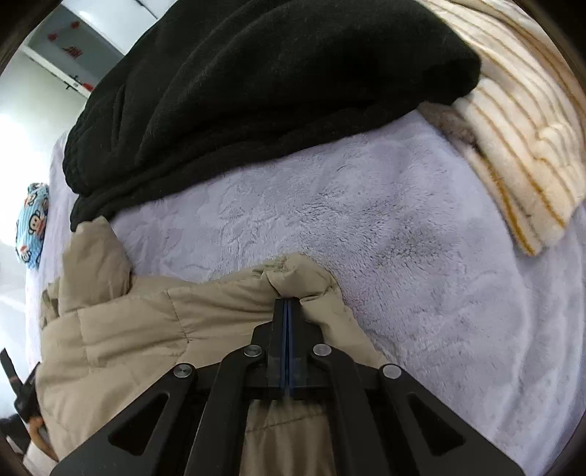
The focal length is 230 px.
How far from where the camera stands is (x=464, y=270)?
8.9 cm

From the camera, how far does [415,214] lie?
104 millimetres

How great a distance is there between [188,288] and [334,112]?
0.470 feet

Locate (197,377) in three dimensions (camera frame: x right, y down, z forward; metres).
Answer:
(-0.032, 0.043, 0.068)

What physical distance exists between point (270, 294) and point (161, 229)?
4.96 inches

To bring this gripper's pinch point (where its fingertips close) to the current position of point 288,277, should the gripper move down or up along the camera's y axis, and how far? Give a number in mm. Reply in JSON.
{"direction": "up", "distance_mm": 26}

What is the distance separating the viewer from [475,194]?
0.308 feet

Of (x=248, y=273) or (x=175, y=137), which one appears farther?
(x=175, y=137)

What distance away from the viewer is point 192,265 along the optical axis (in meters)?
0.15

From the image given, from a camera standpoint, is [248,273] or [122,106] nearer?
[248,273]

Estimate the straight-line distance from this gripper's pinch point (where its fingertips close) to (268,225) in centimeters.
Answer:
5.7

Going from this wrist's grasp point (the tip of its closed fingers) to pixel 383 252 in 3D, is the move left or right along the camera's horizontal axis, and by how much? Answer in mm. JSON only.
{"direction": "right", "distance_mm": 46}

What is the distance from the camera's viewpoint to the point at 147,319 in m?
0.12

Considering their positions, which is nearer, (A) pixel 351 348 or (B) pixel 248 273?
(A) pixel 351 348

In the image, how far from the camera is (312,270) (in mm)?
110

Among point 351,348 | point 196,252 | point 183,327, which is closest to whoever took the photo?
point 351,348

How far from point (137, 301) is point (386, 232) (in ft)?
0.50

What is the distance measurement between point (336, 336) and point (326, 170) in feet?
0.31

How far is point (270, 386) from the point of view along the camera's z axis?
66 mm

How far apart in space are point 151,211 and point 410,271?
8.49 inches

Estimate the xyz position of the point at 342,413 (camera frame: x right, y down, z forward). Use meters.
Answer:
(0.015, 0.043, 0.050)

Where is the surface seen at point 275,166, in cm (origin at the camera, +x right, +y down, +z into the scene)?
(-1.0, -6.0, 15.0)

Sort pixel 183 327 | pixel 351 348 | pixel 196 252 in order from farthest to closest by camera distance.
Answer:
pixel 196 252 > pixel 183 327 > pixel 351 348

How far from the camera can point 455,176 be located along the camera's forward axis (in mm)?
100

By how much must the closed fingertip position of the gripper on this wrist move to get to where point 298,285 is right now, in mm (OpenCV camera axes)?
(3, -22, -20)

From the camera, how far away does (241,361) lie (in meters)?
0.07

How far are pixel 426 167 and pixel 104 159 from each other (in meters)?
0.30
